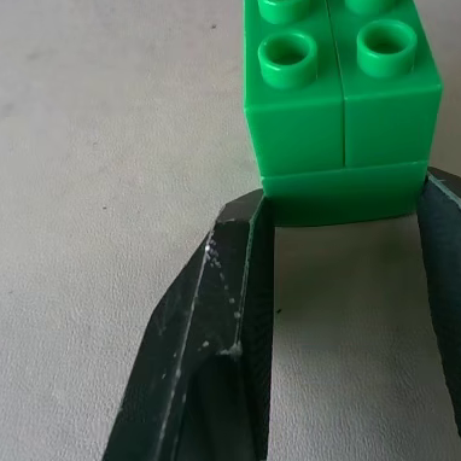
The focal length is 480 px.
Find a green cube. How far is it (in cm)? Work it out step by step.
Position in the image: (295, 101)
Endpoints: (245, 77), (337, 68)
Apparent span = √((337 − 245)² + (77 − 68)²) = 92 px
Real span ≈ 1.6 cm
Depth = focal length × real span ÷ apparent span = 480 × 1.6 ÷ 92 = 8.3 cm
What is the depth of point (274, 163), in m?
0.093
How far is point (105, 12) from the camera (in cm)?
14.6
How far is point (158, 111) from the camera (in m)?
0.122
